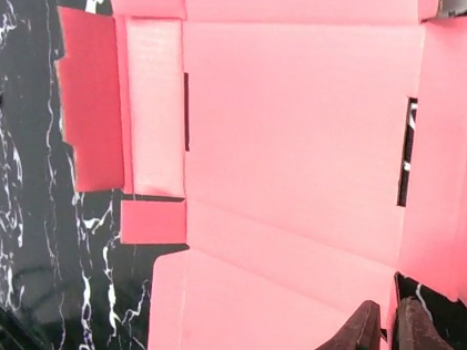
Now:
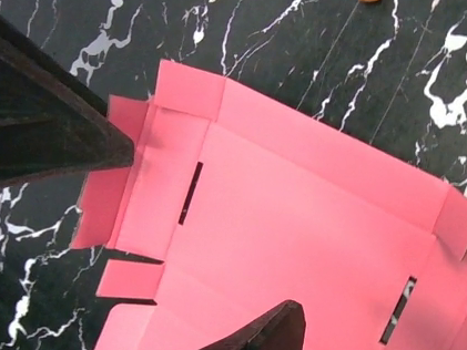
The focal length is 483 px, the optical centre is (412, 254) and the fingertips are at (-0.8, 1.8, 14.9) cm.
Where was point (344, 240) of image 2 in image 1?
[333, 93]
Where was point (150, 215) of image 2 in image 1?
[157, 149]
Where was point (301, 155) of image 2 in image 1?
[269, 10]
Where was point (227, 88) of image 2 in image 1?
out of view
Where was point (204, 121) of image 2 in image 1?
[175, 22]
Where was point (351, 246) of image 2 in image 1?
[341, 97]
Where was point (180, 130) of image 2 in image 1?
[155, 41]
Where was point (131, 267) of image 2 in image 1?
[149, 207]
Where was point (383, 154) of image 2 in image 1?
out of view
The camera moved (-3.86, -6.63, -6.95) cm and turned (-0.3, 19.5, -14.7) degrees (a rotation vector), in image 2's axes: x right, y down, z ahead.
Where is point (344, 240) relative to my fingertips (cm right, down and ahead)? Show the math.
In image 1: (333, 93)
Lens distortion: small
Without the rotation = (333, 93) rotated by (0.3, -19.5, 14.7) degrees = (200, 34)
Shift in y = 34 - 240 = -206 px
Pixels from centre = 34 - 254 = -220 px
Depth = (focal length * move down - pixels from centre * move ahead) / shift = (483 * (-6.63) - (-220) * (-6.95)) / (-206) = (-3202.29 - 1529) / (-206) = -4731.29 / (-206) = 23.0 cm
Right of the camera = (x - centre x) * depth / focal length = (344 - 412) * 23.0 / 483 = -3.2 cm
Down from the camera = (y - centre y) * depth / focal length = (240 - 254) * 23.0 / 483 = -0.7 cm
From the fingertips = (right, down, depth) - fingertips = (-3.2, -0.7, 23.0) - (-0.8, 1.8, 14.9) = (-2.4, -2.5, 8.1) cm
Would the fingertips close on that exact spot? no
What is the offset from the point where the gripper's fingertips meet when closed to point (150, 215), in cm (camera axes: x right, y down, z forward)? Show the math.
In image 1: (157, 149)
Lens distortion: small
Without the rotation = (157, 149) rotated by (0.3, -19.5, 14.7) degrees = (-58, 12)
Shift in x = -58 - 150 = -208 px
Pixels from centre = -58 - 412 = -470 px
Depth = (focal length * move right - pixels from centre * move ahead) / shift = (483 * (-3.86) - (-470) * (-6.95)) / (-208) = (-1864.38 - 3266.5) / (-208) = -5130.88 / (-208) = 24.7 cm
Right of the camera = (x - centre x) * depth / focal length = (150 - 412) * 24.7 / 483 = -13.4 cm
Down from the camera = (y - centre y) * depth / focal length = (215 - 254) * 24.7 / 483 = -2.0 cm
From the fingertips = (right, down, depth) - fingertips = (-13.4, -2.0, 24.7) - (-0.8, 1.8, 14.9) = (-12.6, -3.8, 9.8) cm
Would the fingertips close on that exact spot? no
